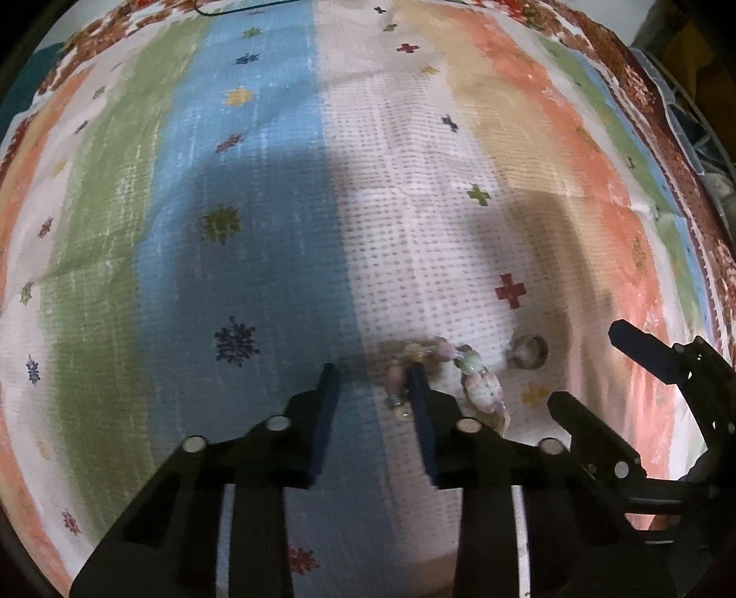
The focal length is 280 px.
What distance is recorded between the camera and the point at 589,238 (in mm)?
162

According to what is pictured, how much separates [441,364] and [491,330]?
0.03 metres

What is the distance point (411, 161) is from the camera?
0.15m

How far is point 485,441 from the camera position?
69 mm

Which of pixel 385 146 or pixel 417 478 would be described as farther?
pixel 385 146

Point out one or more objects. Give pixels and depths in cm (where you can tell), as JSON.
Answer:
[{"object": "bead bracelet", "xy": [479, 387]}, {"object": "striped cloth", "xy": [276, 230], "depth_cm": 12.8}]

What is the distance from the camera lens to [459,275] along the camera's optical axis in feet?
0.45

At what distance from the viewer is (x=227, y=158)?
13.1 cm

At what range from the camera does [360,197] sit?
0.14 meters

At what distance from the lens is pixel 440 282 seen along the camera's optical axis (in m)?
0.14

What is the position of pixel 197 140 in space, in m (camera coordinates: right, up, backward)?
(-0.112, 0.104, -0.132)

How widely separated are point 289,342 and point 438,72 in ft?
0.76

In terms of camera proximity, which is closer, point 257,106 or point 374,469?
point 374,469

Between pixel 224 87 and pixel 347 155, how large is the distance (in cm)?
12.7

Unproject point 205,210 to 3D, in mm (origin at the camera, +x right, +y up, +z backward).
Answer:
(-88, 49, -124)

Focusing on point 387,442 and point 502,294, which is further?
point 502,294

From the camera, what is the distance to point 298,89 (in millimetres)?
150

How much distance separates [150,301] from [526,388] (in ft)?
0.66
